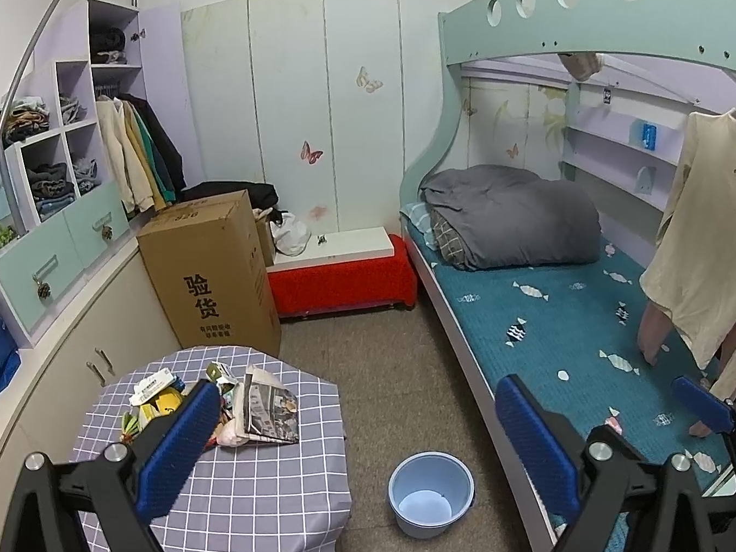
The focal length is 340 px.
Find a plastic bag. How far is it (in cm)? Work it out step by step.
Location: (291, 235)
Opposite edges: (281, 223), (302, 251)
Span in pixels = √((302 − 281)² + (251 − 223)²) = 35 px
Physical span ≈ 19.0 cm
Distance from the camera = focal length × physical span / span in pixels = 340 × 19.0 / 35 = 184.6 cm
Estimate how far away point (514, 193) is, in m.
1.453
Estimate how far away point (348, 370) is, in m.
1.589
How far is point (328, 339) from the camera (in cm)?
179.1
